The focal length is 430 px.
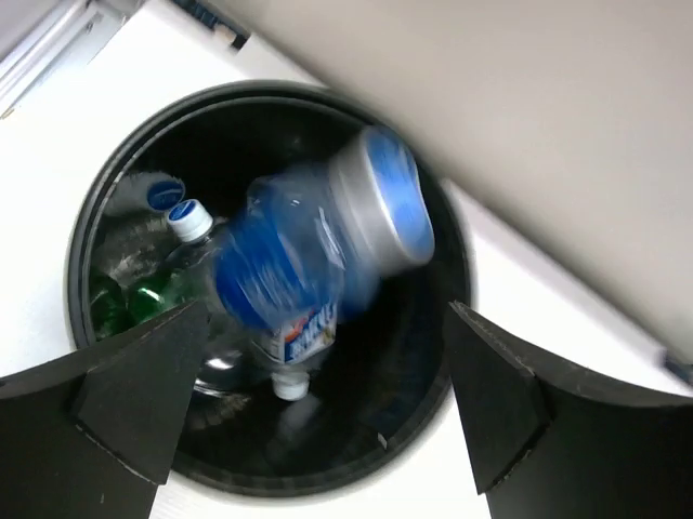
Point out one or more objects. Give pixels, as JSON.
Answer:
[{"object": "bin", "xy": [395, 362]}]

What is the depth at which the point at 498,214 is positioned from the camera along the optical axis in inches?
26.04

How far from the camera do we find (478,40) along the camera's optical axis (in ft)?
1.39

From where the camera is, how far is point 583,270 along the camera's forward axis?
69.3 cm

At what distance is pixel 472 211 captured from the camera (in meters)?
0.67

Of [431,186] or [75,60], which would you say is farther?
[75,60]

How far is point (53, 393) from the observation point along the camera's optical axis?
72 millimetres

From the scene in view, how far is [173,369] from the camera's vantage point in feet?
0.40

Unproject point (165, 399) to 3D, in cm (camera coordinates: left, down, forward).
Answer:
(4.7, 3.7, 11.6)

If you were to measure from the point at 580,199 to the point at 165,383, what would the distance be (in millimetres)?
584

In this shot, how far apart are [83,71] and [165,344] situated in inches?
20.04

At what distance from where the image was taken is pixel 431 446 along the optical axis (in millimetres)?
567

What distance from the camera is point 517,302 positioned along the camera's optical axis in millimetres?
674

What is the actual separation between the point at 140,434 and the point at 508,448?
0.280 feet

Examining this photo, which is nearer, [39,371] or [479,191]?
[39,371]

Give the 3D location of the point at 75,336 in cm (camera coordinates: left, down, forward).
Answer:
(13.0, 3.6, 20.7)

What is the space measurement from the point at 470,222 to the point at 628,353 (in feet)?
1.33

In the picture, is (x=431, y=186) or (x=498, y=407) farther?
(x=431, y=186)
